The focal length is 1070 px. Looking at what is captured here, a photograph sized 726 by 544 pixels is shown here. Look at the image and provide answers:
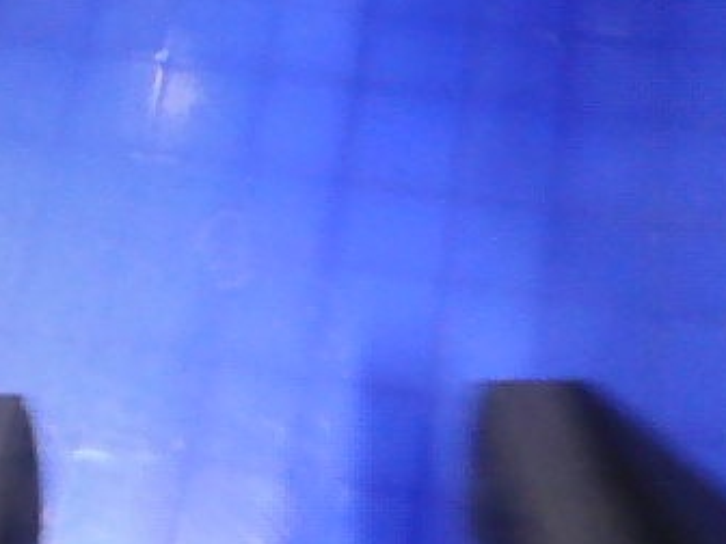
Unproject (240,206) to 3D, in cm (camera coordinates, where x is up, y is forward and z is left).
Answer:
(2.1, 33.6, 3.8)

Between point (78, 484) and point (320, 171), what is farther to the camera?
point (320, 171)

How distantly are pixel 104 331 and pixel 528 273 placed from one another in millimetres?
129

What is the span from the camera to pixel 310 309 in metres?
0.326

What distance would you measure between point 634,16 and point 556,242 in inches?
3.45

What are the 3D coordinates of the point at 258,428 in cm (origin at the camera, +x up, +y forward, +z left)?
(-4.5, 31.4, 3.0)

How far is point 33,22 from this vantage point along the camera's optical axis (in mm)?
356

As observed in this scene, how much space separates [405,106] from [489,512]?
255 millimetres

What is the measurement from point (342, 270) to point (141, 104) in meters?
0.088

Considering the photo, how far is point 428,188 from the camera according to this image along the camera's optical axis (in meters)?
0.342

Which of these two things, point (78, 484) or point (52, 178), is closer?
point (78, 484)

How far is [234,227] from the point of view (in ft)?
1.095

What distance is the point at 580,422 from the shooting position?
0.106 meters

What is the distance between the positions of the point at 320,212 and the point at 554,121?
0.267ft

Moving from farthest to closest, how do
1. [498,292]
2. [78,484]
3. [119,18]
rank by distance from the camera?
1. [119,18]
2. [498,292]
3. [78,484]

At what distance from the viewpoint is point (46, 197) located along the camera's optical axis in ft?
1.093

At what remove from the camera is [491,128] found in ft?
1.146

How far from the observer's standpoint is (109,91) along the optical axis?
0.348m

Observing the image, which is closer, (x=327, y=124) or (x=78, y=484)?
(x=78, y=484)

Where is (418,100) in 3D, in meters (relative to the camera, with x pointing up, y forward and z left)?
(0.057, 0.352, -0.018)

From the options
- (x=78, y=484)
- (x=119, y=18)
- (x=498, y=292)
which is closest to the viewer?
(x=78, y=484)

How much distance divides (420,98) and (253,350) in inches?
3.97

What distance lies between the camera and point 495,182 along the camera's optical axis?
343 mm
